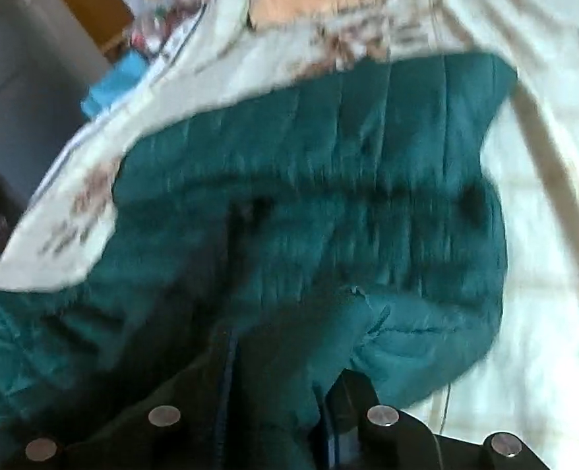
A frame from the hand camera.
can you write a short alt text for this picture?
dark teal fabric spread on a patterned cream cloth
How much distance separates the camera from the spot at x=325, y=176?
0.316 m.
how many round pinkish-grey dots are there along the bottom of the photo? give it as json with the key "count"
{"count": 4}
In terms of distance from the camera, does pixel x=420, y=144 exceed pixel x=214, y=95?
No.
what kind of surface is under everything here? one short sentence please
it's a cream-coloured cloth with a brownish pattern on it.
